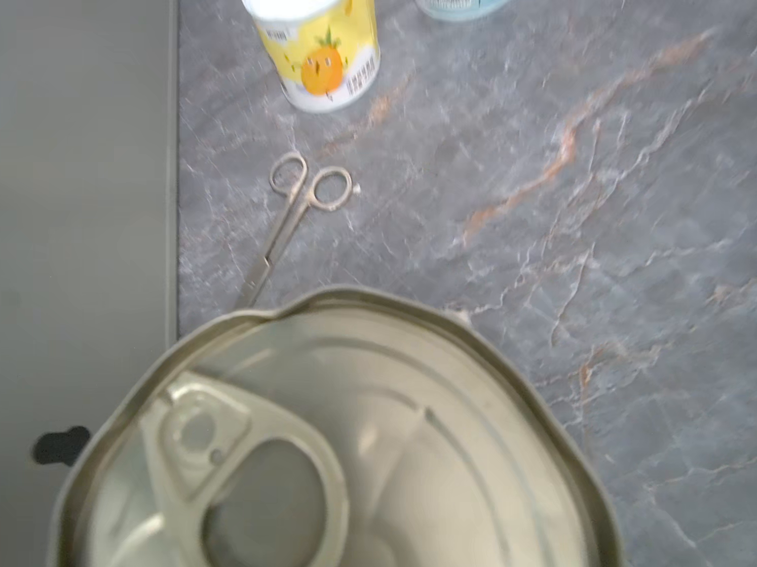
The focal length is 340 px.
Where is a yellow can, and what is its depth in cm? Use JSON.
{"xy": [319, 39], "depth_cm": 19.6}
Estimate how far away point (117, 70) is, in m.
0.219
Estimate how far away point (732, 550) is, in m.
0.128
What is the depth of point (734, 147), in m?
0.169
